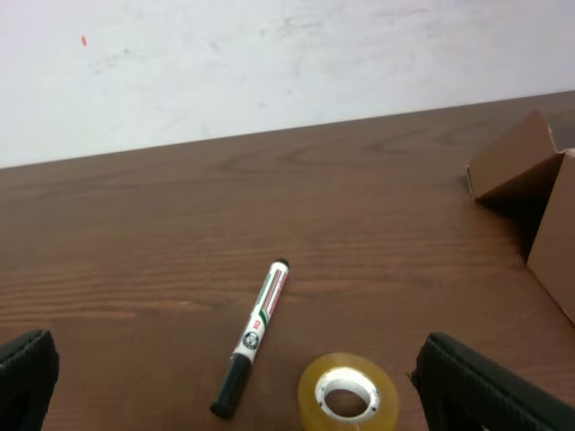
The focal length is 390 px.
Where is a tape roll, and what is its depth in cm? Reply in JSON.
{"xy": [345, 371], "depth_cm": 23.2}
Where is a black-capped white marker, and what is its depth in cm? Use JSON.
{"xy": [242, 358], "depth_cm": 25.8}
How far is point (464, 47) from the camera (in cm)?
53.1
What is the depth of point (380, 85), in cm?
56.2
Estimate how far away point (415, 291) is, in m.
0.301
